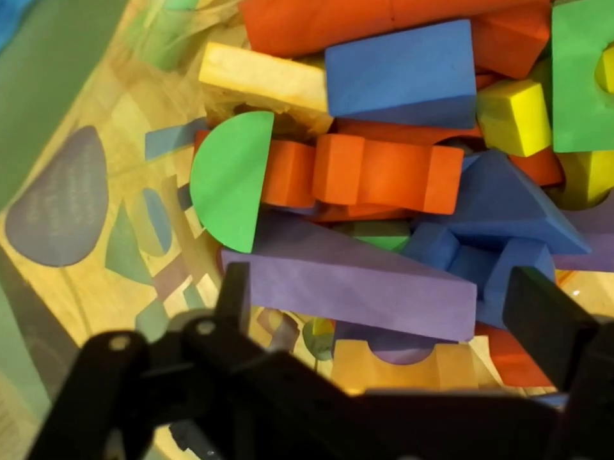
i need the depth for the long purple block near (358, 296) Depth: 10.7 in.
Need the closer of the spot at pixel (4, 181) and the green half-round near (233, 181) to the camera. The spot at pixel (4, 181), it seems.
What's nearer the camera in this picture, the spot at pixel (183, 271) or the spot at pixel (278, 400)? That would be the spot at pixel (278, 400).
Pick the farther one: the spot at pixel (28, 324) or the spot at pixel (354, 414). The spot at pixel (28, 324), it's more distant.
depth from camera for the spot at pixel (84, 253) The spot at pixel (84, 253) sits about 7.8 in away.
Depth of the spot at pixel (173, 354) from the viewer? 4.3 in, roughly.
